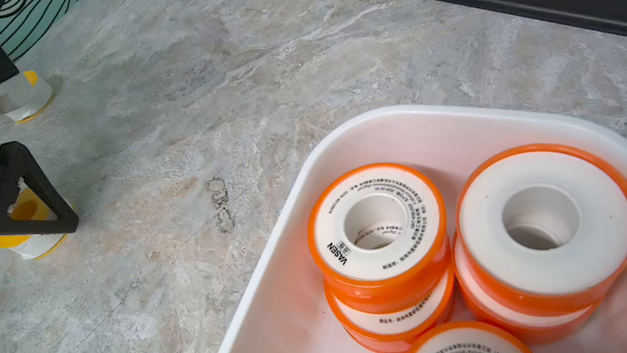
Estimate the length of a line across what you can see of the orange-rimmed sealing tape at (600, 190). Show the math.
Real size ≈ 7.4 cm
Edges: (526, 145), (578, 310)
Apparent size = √((578 - 526)² + (310 - 145)²) = 173 px
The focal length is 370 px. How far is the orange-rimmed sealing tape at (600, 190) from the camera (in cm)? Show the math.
Depth = focal length × real size / apparent size = 370 × 7.4 / 173 = 15.8 cm
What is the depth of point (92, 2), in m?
0.567
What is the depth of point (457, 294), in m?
0.201
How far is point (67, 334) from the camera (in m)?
0.272
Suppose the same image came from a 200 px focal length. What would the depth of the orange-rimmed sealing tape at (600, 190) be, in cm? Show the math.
Depth = focal length × real size / apparent size = 200 × 7.4 / 173 = 8.6 cm
